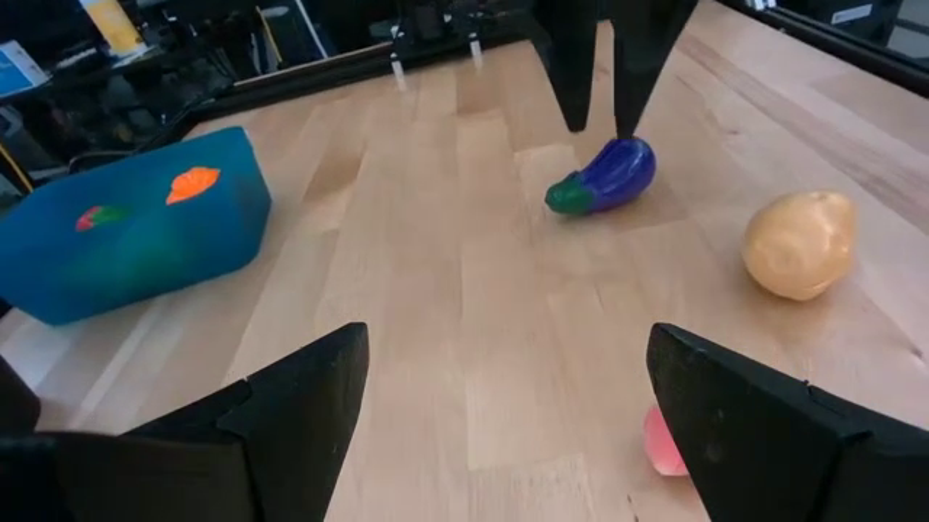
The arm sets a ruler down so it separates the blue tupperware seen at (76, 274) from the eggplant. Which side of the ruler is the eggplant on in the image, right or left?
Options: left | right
right
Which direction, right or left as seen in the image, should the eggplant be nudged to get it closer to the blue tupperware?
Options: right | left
left
